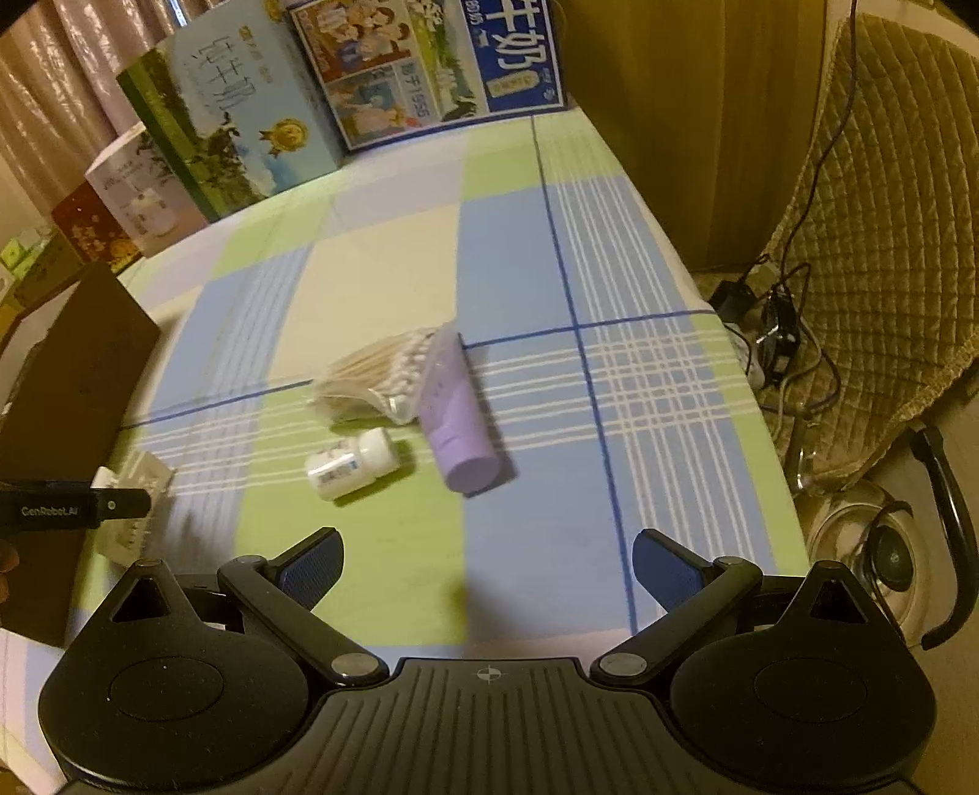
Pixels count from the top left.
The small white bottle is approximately 27 mm in width.
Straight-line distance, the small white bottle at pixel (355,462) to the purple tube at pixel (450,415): 56 mm.
